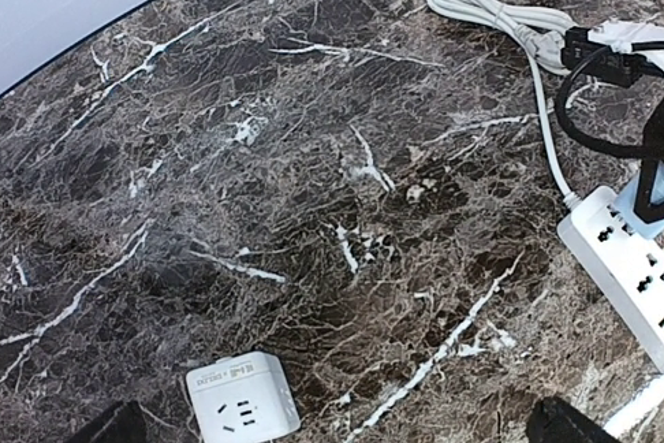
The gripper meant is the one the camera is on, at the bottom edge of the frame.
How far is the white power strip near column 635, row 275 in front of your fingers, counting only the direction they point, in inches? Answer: 7.0 inches
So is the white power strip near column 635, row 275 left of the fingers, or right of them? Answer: right
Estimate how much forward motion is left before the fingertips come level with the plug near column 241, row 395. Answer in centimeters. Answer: 12.9 centimeters
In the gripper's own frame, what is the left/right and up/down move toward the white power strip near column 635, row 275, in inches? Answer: right by 8.7 inches, down by 3.6 inches
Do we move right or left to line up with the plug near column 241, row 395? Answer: left
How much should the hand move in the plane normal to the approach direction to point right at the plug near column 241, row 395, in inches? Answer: left by 2.3 inches, down by 5.6 inches
